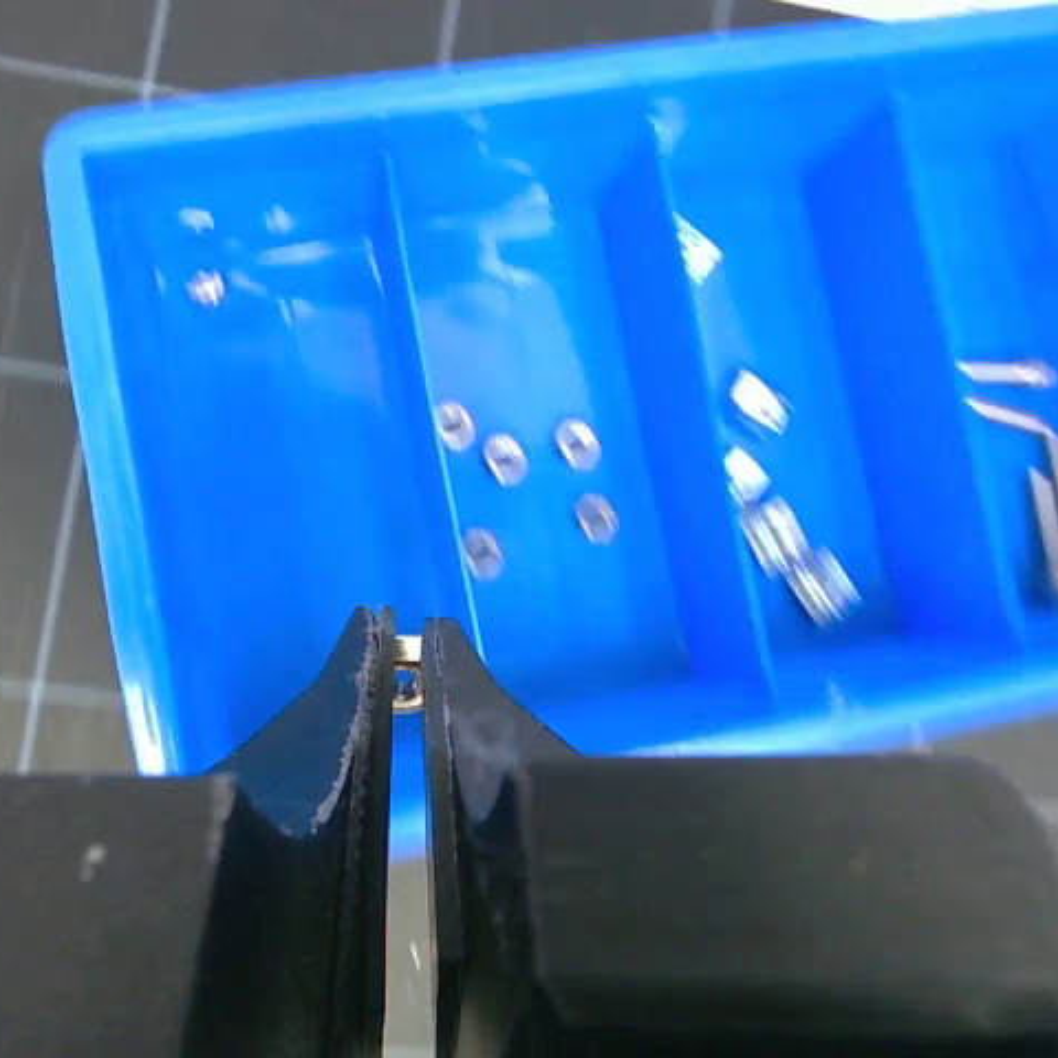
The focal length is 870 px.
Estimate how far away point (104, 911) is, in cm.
3.1
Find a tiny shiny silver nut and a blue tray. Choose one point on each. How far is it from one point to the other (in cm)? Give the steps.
Tiny shiny silver nut: pixel (505, 461), depth ≈ 30.7 cm
Blue tray: pixel (845, 210), depth ≈ 30.3 cm
Offset in the image plane ≈ 14.9 cm
Depth offset = 30.7 - 30.3 = 0.4 cm
Total distance = √(offset in the image plane² + depth offset²) = √(14.9² + 0.4²) = 14.9 cm
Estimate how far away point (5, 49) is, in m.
0.31
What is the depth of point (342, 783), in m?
0.08
